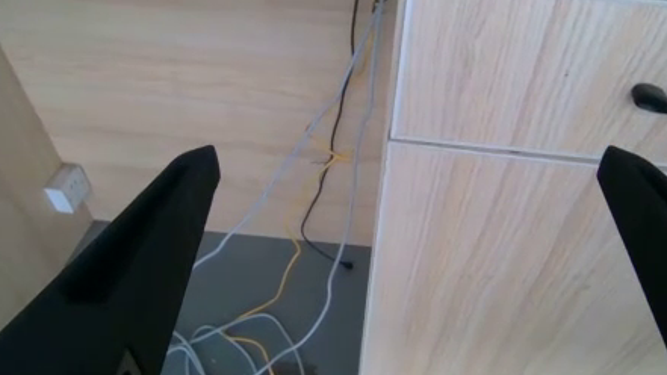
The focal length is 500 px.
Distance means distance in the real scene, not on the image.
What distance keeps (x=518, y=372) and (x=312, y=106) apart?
2.081 feet

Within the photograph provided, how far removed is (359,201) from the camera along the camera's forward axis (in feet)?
4.071

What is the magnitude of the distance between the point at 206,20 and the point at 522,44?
75.9 cm

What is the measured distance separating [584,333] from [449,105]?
0.366 metres

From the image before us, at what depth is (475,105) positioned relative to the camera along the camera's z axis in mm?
354

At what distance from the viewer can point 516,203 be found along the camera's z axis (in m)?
0.421

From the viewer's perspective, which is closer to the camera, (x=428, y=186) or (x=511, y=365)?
(x=428, y=186)

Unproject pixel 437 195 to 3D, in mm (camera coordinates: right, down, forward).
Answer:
(90, 8, 429)

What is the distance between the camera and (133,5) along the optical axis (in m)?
0.957

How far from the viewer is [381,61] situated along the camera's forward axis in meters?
0.939

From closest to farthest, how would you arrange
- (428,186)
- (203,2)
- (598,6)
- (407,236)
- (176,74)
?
(598,6)
(428,186)
(407,236)
(203,2)
(176,74)

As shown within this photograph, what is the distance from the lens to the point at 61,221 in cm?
131.7

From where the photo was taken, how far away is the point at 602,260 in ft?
1.516

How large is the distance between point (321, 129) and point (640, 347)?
719mm

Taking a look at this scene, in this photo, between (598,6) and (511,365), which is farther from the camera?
(511,365)

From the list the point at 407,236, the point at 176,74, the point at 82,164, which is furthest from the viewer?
the point at 82,164

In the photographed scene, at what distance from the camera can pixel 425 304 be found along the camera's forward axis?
0.564 meters

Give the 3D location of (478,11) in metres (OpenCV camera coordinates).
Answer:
(0.089, -0.106, 0.303)

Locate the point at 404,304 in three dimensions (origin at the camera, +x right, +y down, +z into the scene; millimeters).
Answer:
(81, 133, 571)

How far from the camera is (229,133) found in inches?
45.26

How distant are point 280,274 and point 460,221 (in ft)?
3.027

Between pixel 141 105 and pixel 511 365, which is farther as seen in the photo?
pixel 141 105

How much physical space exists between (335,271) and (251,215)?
0.259m
